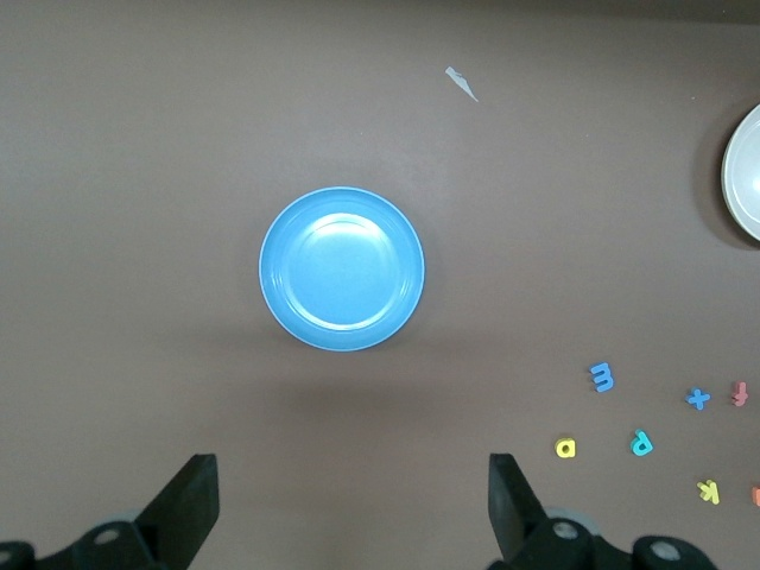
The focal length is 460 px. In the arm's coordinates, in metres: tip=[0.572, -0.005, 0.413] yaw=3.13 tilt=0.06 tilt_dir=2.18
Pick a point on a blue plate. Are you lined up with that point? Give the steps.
Blue plate: at (341, 261)
Where the gripper would land: (363, 294)
Gap right in the picture ≈ -0.026 m
Gap up in the picture ≈ 0.042 m
Picture right, in the arm's axes = (cos(yaw), sin(yaw)) = (cos(3.13), sin(3.13)) = (-1.000, 0.012)
Picture up, in the arm's axes = (-sin(yaw), cos(yaw)) = (-0.012, -1.000)
Move = gap right * picture right + gap up * picture up = -0.026 * (-1.000, 0.012) + 0.042 * (-0.012, -1.000) = (0.025, -0.042) m
Goal = tip + move = (0.572, -0.005) + (0.025, -0.042) = (0.597, -0.047) m
Length of the move = sqrt(0.025^2 + (-0.042)^2) = 0.049 m
Lined up (within 0.02 m)? 0.049 >= 0.02, so no
